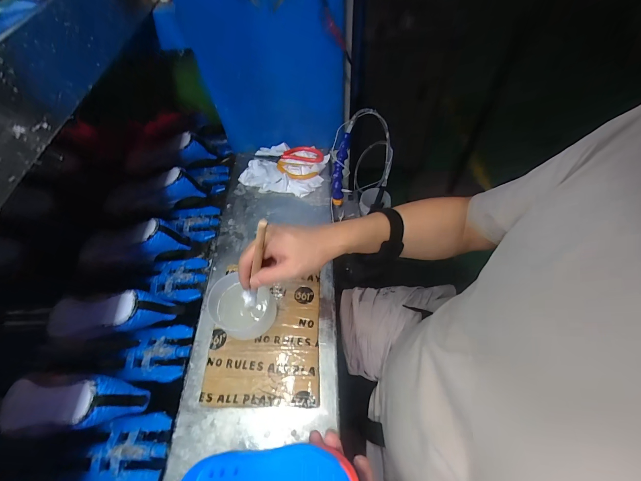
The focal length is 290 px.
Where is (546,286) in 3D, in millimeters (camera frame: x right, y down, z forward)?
(185, 38, 234)

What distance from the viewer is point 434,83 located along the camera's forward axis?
1147 millimetres

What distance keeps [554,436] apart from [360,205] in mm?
548

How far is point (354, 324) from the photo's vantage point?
2.047 feet

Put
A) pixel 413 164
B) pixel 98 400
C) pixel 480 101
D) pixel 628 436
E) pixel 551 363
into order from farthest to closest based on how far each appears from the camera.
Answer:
pixel 413 164 > pixel 480 101 > pixel 98 400 > pixel 551 363 > pixel 628 436

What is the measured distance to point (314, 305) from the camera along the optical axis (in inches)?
19.65

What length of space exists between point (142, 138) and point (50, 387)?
64.6cm

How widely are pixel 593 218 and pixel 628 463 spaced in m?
0.162

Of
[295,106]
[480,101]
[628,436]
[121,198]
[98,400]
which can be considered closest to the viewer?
[628,436]

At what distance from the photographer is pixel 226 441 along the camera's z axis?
1.323ft

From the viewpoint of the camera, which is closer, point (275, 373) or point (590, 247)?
point (590, 247)

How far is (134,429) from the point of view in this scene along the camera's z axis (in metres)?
0.449

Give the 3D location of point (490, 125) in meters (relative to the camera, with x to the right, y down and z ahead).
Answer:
(0.817, -0.552, 1.373)

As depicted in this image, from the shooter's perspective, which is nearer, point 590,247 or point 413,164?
point 590,247

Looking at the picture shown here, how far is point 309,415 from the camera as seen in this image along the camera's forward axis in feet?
1.344

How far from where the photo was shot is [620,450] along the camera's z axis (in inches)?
7.23

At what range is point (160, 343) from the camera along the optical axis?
1.695 ft

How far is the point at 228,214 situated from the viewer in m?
0.637

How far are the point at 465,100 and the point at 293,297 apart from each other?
1.217 m

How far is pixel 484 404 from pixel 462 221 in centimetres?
24.3

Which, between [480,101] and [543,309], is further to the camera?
[480,101]

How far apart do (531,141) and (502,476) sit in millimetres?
1703

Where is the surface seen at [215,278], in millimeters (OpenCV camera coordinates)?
(-199, 72, 541)
